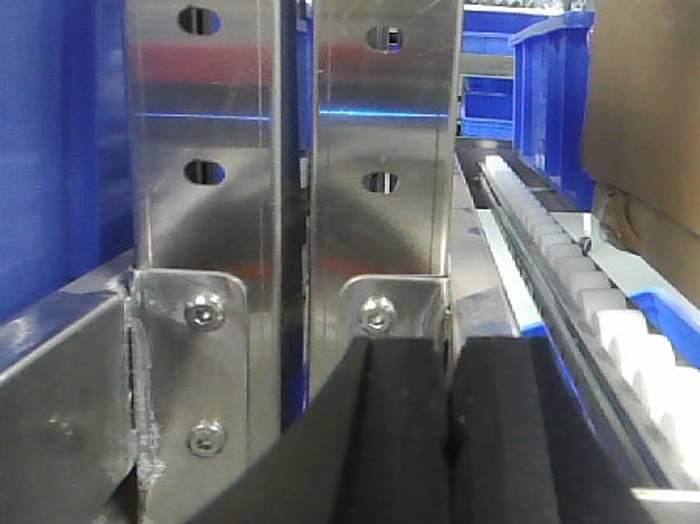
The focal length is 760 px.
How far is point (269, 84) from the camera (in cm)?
24.2
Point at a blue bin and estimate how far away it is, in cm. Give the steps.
Position in the image: (551, 48)
Edge pixels: (551, 181), (552, 17)
Apparent size = √((552 − 551)² + (181 − 17)²) = 164 px
Physical size ≈ 18.1 cm
Depth = focal length × physical size / apparent size = 760 × 18.1 / 164 = 83.9 cm
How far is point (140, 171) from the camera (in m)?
0.238
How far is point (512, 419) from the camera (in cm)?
9.0
